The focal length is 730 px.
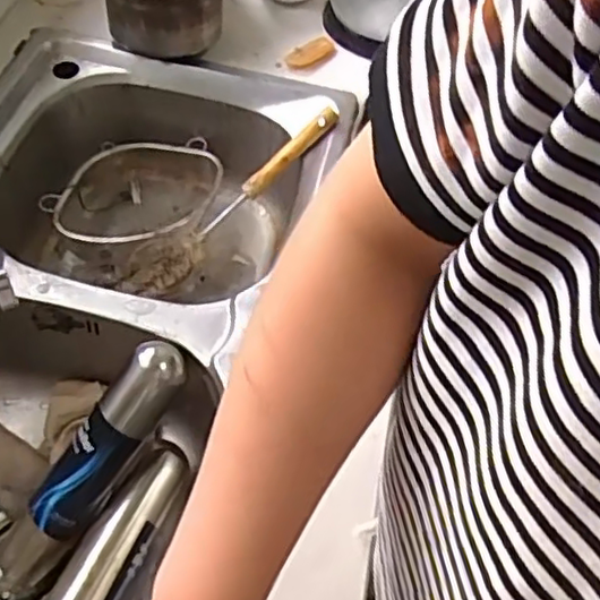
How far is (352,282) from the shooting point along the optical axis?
330mm

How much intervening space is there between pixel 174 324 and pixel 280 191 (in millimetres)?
268

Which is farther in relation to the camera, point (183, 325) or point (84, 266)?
point (84, 266)

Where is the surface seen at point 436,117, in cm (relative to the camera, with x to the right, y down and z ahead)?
(5.3, -7.1, 27.7)

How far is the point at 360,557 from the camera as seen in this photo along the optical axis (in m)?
0.553

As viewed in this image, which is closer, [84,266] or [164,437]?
[164,437]

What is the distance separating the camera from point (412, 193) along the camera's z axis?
0.983 feet

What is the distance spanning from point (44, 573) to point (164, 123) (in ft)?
1.675

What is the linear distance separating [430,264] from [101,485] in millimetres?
450

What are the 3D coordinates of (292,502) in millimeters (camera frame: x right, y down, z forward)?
(-4, 94, 365)

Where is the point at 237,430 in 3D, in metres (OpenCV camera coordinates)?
(-0.030, 0.061, 0.360)

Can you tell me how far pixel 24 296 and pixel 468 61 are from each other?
21.06 inches

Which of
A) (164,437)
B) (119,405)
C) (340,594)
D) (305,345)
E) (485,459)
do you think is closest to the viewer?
(485,459)

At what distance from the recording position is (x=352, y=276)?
32.9 cm

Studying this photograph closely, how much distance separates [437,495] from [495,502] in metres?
0.044

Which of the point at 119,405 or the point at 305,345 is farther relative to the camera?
the point at 119,405

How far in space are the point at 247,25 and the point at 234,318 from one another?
464 millimetres

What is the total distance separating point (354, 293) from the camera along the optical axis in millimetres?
332

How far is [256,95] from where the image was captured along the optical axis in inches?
32.97

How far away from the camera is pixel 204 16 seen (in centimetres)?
80.3

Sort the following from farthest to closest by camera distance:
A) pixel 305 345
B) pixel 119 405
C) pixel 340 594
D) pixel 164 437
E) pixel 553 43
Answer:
pixel 164 437
pixel 119 405
pixel 340 594
pixel 305 345
pixel 553 43

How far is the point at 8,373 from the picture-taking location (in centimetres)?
77.3

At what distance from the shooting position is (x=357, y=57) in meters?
0.881
